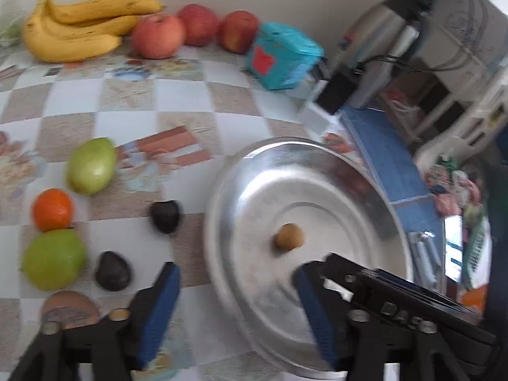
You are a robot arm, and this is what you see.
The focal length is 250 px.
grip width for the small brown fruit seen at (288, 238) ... 27 millimeters
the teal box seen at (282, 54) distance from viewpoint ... 281 millimeters
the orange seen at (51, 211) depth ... 138 millimeters
